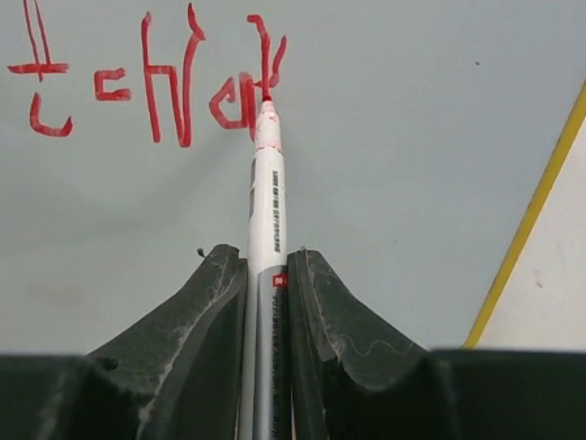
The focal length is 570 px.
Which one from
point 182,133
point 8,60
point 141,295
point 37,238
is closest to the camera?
point 8,60

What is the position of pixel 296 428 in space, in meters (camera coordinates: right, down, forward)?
(0.001, 0.036, 0.100)

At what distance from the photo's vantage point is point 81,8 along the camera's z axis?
0.165m

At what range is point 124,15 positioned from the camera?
16.8 centimetres

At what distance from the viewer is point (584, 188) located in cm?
42.1

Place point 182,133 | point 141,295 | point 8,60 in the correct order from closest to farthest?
1. point 8,60
2. point 182,133
3. point 141,295

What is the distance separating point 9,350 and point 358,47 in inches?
7.97

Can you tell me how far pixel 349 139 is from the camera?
0.207 m

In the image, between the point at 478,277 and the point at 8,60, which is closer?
the point at 8,60

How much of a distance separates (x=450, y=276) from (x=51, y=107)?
0.595 ft

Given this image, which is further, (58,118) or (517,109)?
(517,109)

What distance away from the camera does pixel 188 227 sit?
22.4cm

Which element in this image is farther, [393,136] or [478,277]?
[478,277]

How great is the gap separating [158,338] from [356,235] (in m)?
0.161

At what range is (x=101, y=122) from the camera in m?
0.190

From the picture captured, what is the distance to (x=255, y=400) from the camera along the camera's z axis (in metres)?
0.107

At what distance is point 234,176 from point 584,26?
13.3 cm

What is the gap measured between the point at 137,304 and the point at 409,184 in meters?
0.126

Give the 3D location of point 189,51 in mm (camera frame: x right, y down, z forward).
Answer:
(-33, -54, 178)

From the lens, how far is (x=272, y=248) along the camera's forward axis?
144 mm

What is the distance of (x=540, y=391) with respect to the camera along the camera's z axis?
0.032 m

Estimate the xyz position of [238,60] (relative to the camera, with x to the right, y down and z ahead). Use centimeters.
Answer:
(-1.8, -5.2, 18.2)
